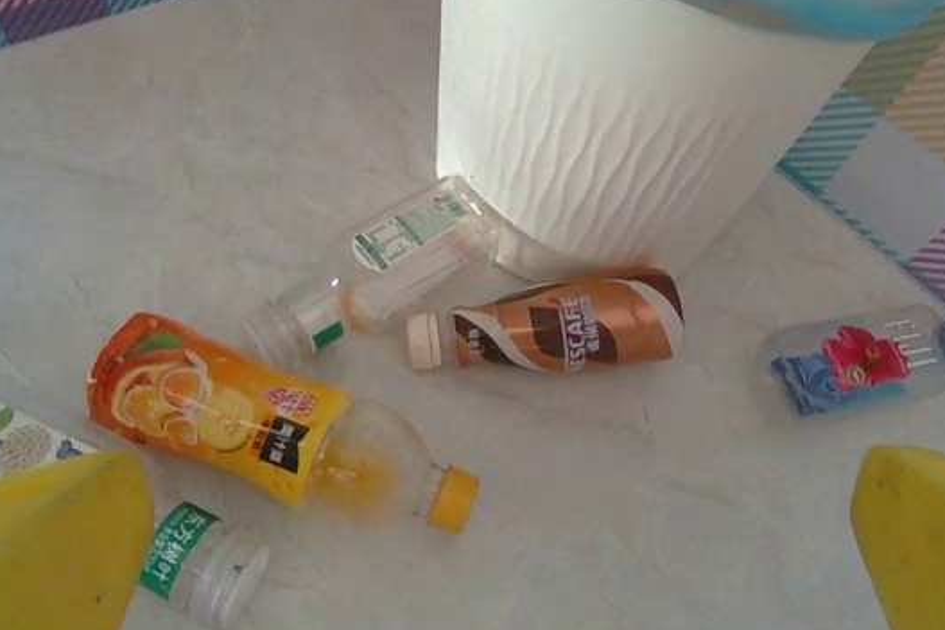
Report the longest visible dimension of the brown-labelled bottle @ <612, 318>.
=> roughly 161 millimetres
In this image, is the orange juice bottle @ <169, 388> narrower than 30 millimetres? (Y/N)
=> N
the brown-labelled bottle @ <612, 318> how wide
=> roughly 50 millimetres
